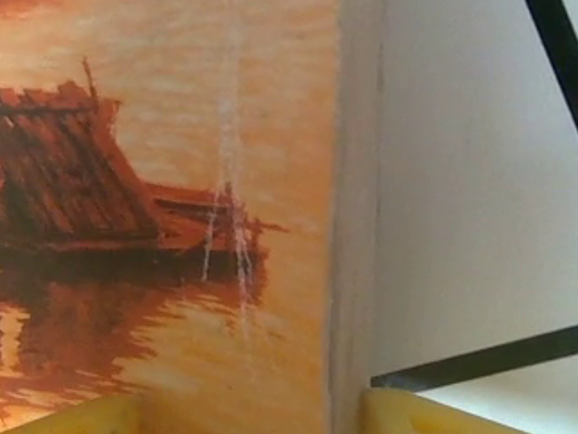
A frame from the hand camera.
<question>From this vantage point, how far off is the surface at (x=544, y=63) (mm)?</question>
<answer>89</answer>
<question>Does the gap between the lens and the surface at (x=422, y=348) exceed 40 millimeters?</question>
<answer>yes</answer>
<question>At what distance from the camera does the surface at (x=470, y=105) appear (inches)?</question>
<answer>3.7</answer>
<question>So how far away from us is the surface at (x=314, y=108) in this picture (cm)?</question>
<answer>7.3</answer>
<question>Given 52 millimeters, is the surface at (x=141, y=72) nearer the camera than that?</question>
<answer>no</answer>
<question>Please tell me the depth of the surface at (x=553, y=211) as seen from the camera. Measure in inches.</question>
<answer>3.7</answer>
